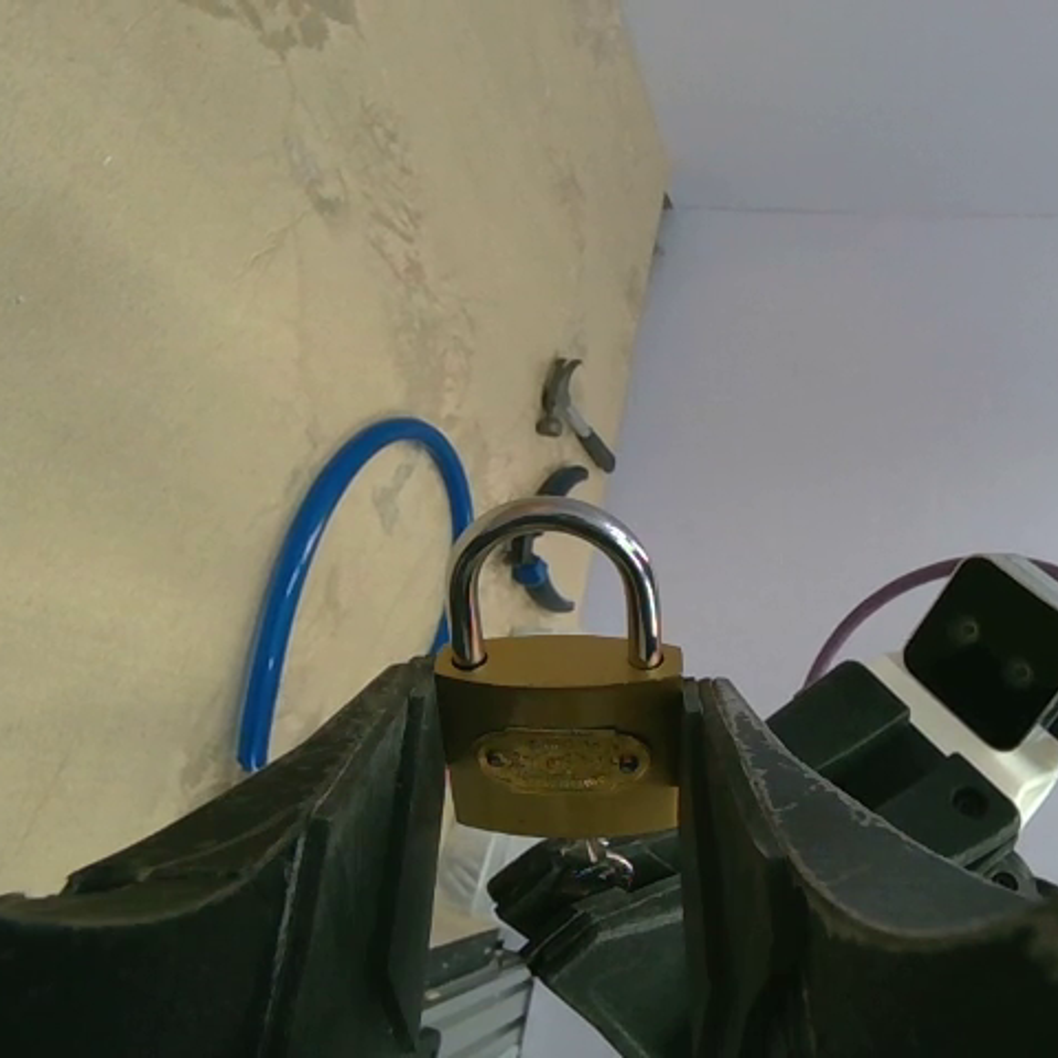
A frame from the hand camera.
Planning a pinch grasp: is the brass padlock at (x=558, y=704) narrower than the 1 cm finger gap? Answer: no
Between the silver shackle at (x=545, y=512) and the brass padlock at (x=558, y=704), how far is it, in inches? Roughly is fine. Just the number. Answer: 1
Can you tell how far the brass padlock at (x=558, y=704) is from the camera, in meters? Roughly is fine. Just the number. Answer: 0.13
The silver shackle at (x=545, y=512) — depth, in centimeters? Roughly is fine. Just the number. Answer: 13
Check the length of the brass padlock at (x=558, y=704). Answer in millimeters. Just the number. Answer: 50
